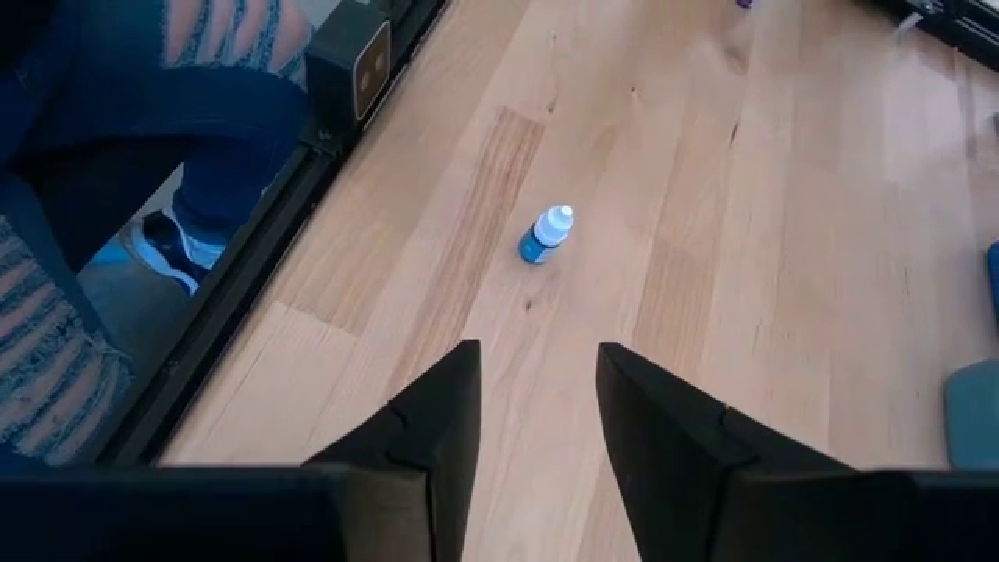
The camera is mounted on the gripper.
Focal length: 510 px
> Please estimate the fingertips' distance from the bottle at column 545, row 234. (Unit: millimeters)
167 mm in a straight line.
